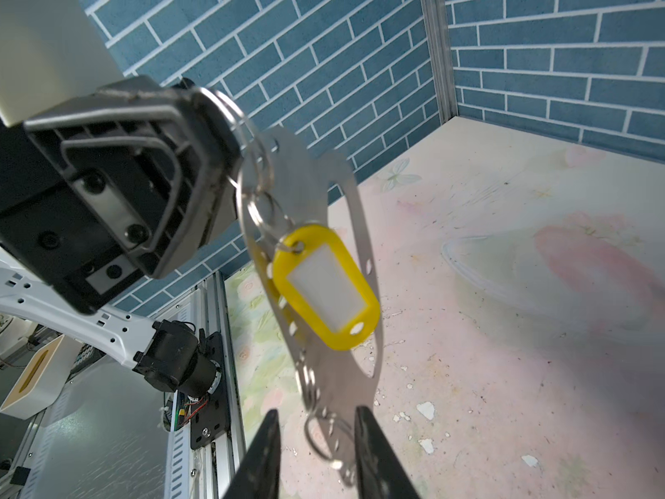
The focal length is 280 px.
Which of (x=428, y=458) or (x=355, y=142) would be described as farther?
(x=355, y=142)

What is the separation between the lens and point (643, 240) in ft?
1.23

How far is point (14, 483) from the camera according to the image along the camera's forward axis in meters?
0.52

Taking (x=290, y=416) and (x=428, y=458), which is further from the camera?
(x=290, y=416)

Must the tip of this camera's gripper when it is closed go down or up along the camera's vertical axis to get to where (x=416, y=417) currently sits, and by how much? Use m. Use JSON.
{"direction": "down", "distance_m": 0.136}

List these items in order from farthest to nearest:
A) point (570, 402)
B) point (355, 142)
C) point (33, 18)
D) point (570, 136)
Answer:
point (355, 142) > point (570, 136) > point (570, 402) > point (33, 18)

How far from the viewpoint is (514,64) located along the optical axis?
573 mm

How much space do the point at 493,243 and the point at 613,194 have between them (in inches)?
6.55

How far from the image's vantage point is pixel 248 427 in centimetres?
41.3

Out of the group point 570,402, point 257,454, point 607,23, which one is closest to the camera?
point 257,454

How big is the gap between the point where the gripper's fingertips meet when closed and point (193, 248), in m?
0.07

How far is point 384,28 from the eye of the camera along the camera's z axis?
0.63 meters

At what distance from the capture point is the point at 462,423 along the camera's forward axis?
31.9cm

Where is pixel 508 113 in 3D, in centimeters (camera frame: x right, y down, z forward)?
(37.7, -27.4, 64.5)

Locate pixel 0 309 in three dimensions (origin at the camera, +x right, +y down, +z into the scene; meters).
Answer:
(-0.386, 0.065, 0.298)

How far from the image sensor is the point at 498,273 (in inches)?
16.54

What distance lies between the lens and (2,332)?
35.34 inches

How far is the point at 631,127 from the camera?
46.8cm

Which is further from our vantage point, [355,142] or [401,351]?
[355,142]

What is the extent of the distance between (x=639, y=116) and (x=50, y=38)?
0.67 meters

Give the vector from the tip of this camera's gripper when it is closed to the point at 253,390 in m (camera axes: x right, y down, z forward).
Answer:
(-0.125, 0.167, 0.362)

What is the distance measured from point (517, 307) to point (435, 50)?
1.930 ft

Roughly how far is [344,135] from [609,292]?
0.56 meters

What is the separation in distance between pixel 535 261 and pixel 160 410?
2.207ft

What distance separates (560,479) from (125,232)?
1.267 ft

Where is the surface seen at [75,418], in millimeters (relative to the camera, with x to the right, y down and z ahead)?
(-587, 358, 586)

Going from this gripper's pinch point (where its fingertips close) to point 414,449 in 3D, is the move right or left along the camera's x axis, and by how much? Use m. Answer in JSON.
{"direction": "right", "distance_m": 0.100}
